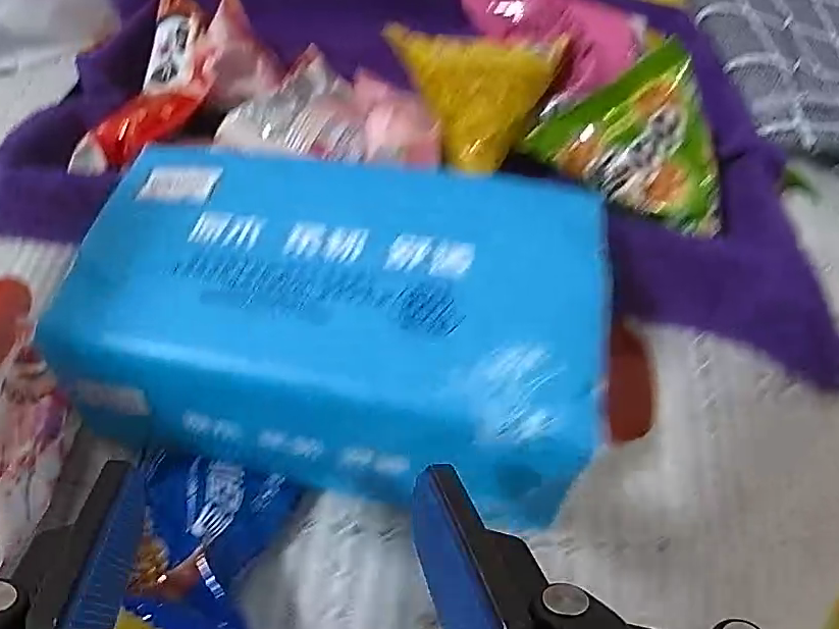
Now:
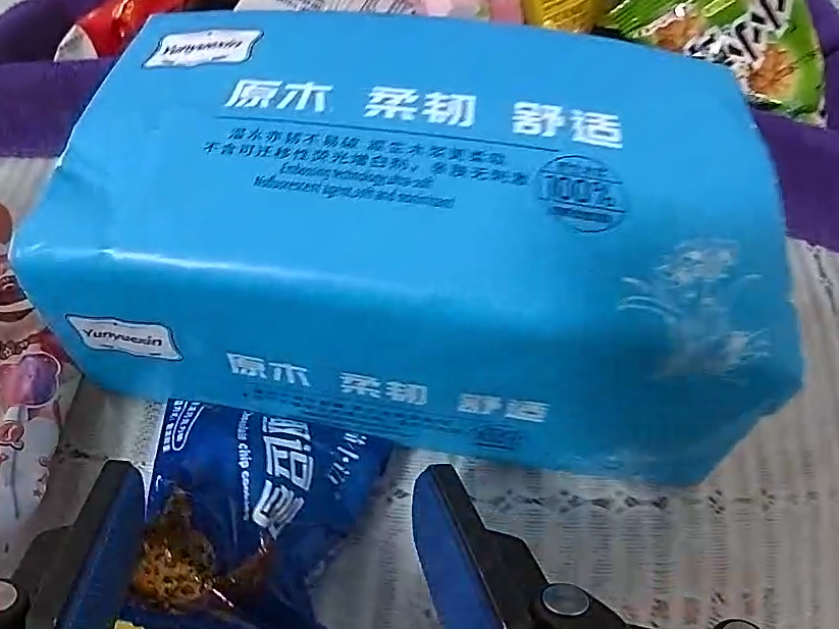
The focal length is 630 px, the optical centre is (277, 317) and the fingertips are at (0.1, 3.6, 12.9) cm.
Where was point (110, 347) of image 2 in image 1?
[103, 403]
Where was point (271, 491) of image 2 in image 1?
[207, 513]
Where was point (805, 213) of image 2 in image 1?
[689, 309]
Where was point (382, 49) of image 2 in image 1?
[309, 191]
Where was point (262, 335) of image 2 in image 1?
[208, 401]
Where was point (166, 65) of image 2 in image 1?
[150, 199]
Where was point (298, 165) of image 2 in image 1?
[233, 284]
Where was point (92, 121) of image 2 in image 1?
[94, 240]
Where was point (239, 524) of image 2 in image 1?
[182, 534]
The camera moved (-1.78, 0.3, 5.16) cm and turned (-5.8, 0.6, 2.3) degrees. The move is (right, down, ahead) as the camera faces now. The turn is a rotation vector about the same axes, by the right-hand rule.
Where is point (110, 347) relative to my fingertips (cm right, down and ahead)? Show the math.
Same point in image 1: (103, 403)
Lens distortion: too large to triangulate
Depth: about 13.4 cm
Right of the camera = (x - centre x) * depth / focal length = (110 - 277) * 13.4 / 630 = -3.6 cm
Down from the camera = (y - centre y) * depth / focal length = (347 - 317) * 13.4 / 630 = 0.6 cm
Offset = (right, down, depth) - fingertips = (-3.6, 0.6, 13.4) - (0.1, 3.6, 12.9) = (-3.7, -3.0, 0.5) cm
Between the fingers? no
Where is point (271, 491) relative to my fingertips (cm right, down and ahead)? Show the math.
Same point in image 1: (207, 513)
Lens distortion: small
With the camera's turn undone = (207, 513) rotated by (5.8, -0.6, -2.3) degrees = (209, 448)
Disparity in x = 209 - 271 = -62 px
Pixels from centre = 209 - 277 = -68 px
Depth = (focal length * move right - pixels from centre * move ahead) / disparity = (630 * (-1.78) - (-68) * 5.16) / (-62) = (-1121.4 - (-350.88)) / (-62) = -770.52 / (-62) = 12.4 cm
Right of the camera = (x - centre x) * depth / focal length = (271 - 277) * 12.4 / 630 = -0.1 cm
Down from the camera = (y - centre y) * depth / focal length = (491 - 317) * 12.4 / 630 = 3.4 cm
Offset = (right, down, depth) - fingertips = (-0.1, 3.4, 12.4) - (0.1, 3.6, 12.9) = (-0.2, -0.2, -0.5) cm
Between the fingers? yes
